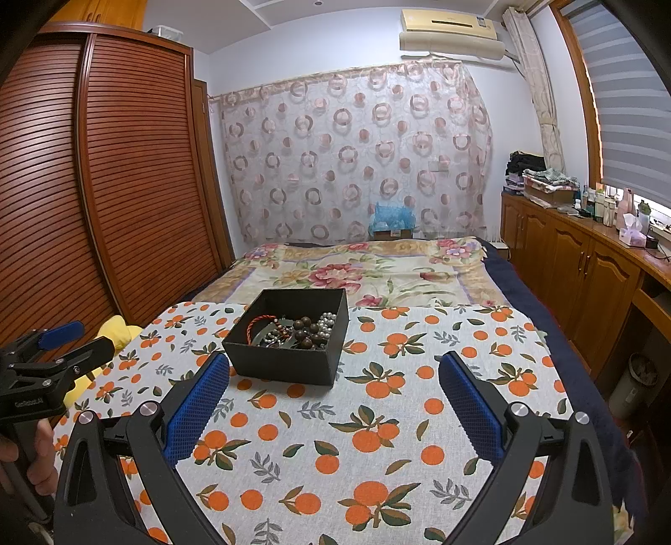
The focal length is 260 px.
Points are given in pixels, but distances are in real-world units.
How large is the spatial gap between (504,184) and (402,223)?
1.005 m

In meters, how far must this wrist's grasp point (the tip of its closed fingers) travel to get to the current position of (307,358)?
0.139

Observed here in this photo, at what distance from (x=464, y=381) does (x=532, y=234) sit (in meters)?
1.900

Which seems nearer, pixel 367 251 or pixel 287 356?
pixel 287 356

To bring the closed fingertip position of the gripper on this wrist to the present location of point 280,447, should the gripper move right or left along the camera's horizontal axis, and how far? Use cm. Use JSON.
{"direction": "left", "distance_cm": 5.3}

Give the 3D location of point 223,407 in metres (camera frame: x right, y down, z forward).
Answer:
(-0.130, 0.145, 0.257)

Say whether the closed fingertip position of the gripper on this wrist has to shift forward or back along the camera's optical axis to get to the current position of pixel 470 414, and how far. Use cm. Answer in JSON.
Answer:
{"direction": "back", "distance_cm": 5.6}

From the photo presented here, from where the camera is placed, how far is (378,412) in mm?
236

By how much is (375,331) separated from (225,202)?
223.9 cm

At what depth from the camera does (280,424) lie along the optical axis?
9.24 inches

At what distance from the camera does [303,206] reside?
85.31 inches

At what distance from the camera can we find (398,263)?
4.134ft

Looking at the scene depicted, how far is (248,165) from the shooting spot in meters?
2.063

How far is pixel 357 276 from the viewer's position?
46.26 inches

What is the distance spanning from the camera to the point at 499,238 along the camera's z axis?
194.5 centimetres

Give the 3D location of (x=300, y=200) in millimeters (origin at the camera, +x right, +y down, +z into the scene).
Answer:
(-287, -711, 2147)

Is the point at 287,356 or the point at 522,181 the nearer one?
the point at 287,356

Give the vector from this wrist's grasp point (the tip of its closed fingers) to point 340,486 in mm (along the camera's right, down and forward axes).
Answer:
(4, 136, 40)

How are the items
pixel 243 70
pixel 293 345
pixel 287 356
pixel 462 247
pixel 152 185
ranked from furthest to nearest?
pixel 243 70, pixel 462 247, pixel 152 185, pixel 293 345, pixel 287 356

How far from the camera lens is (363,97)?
5.486 feet

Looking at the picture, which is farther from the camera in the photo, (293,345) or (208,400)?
(293,345)

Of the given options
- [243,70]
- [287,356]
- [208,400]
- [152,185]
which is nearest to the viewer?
[208,400]

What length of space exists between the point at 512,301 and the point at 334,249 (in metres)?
1.005

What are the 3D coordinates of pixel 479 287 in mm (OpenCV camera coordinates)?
(595, 18, 944)

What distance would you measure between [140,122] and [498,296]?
5.501ft

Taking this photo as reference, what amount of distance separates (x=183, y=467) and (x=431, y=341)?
334 millimetres

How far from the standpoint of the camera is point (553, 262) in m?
1.142
